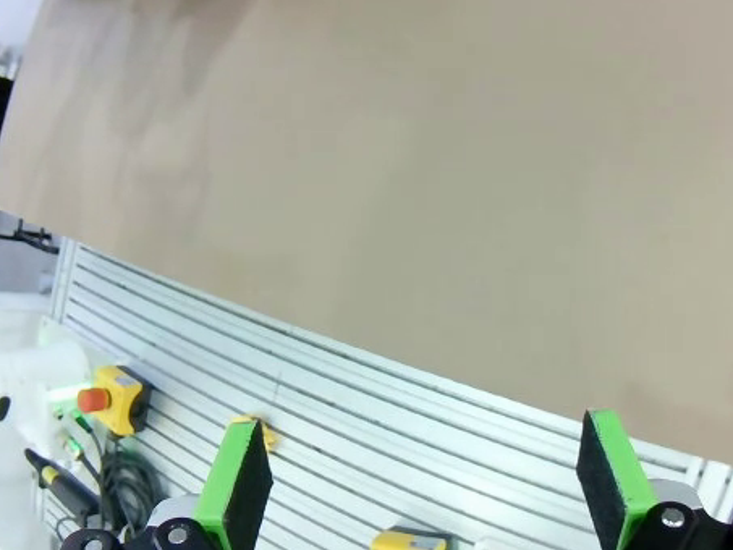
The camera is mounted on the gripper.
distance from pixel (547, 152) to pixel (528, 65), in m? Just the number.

0.078

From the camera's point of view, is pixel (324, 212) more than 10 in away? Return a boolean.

True

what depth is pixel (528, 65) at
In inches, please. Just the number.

17.8

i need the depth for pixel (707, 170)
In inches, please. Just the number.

15.1

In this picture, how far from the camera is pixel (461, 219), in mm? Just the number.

474

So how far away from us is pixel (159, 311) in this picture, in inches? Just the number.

32.5

